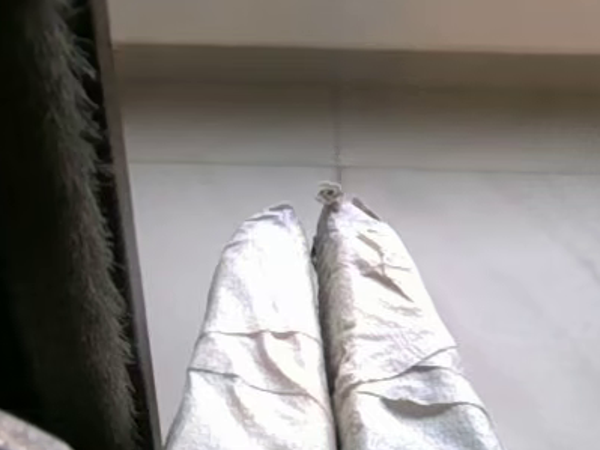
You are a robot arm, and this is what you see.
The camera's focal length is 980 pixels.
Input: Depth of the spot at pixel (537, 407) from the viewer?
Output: Approximately 138.6 centimeters.
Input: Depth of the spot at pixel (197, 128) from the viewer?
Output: Approximately 174.3 centimeters.
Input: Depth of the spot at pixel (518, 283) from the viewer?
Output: Approximately 153.7 centimeters.
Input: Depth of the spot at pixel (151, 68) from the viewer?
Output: Approximately 182.3 centimeters.
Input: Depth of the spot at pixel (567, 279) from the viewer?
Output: Approximately 154.7 centimeters.
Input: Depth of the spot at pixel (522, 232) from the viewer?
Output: Approximately 161.2 centimeters.
